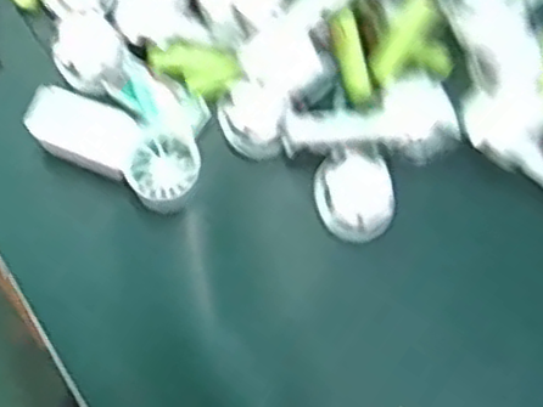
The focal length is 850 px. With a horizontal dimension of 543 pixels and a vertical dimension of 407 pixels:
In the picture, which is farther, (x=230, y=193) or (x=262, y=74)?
(x=230, y=193)

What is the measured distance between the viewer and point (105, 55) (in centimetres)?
46.3

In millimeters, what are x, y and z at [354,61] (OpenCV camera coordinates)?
(45, -76, 455)

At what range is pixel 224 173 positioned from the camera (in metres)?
0.489

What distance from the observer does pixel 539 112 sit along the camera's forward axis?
1.525ft

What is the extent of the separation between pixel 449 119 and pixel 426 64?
34 millimetres

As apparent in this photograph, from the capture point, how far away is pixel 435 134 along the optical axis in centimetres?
45.7

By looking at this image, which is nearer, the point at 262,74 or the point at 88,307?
the point at 262,74

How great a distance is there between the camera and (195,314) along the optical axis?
1.615 ft

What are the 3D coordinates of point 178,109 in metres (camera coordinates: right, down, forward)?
(-0.053, -0.053, 0.479)

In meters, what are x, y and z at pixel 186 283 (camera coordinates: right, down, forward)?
(-0.049, 0.046, 0.493)

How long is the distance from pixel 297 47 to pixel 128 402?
0.222 metres

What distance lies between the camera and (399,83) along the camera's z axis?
1.512ft

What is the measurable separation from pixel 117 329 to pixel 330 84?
0.187 metres

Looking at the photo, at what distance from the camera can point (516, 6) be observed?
1.438 ft

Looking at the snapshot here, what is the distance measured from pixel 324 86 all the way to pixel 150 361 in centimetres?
18.6

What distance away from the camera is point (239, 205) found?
1.616 feet

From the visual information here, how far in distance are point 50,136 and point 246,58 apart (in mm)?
114

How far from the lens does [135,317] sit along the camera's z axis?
492mm

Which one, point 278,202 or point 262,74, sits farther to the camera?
point 278,202

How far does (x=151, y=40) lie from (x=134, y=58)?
1.6 centimetres
